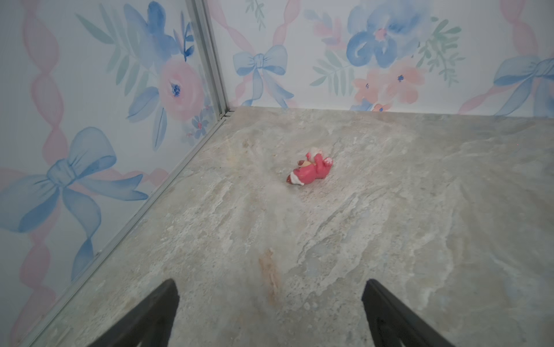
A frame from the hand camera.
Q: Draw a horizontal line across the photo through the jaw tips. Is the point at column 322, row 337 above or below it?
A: Below.
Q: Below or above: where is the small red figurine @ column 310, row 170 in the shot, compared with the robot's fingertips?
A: Above.
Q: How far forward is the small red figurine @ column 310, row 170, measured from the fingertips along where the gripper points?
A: 7.6 inches.
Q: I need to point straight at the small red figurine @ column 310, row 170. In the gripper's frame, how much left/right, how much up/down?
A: Right by 2.3 inches / down by 1.2 inches.
